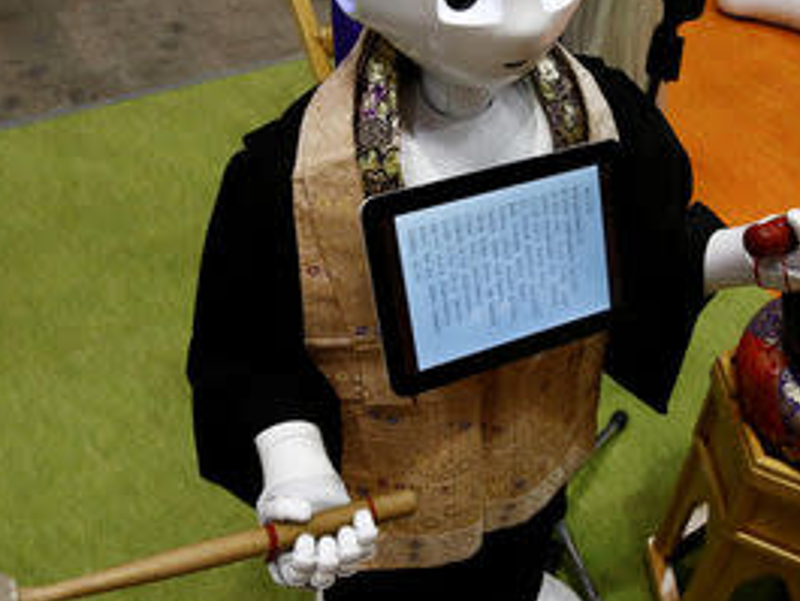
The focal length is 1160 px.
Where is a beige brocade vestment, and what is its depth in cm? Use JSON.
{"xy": [451, 424], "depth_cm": 125.1}
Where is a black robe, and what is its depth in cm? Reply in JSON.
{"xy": [291, 388], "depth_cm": 121.0}
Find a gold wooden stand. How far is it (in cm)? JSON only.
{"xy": [774, 548], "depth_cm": 159.3}
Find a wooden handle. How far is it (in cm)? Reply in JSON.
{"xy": [215, 551], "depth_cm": 92.9}
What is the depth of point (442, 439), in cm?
126.0
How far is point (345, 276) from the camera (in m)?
1.118
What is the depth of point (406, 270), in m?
1.015
